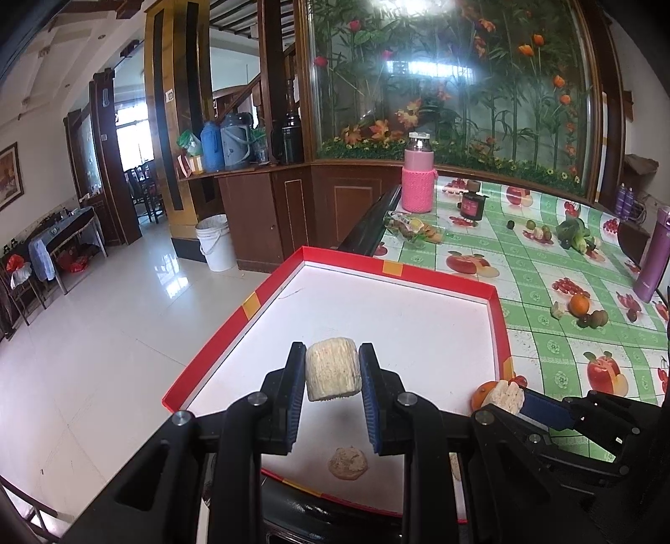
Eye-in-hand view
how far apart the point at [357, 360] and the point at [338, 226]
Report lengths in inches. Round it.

about 60 in

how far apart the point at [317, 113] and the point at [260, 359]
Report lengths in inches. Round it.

about 59 in

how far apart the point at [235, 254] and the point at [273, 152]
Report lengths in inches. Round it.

about 32 in

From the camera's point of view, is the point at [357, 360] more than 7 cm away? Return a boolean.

true

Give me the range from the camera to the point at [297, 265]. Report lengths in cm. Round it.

about 34 cm

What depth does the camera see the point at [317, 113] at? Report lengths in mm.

about 1282 mm

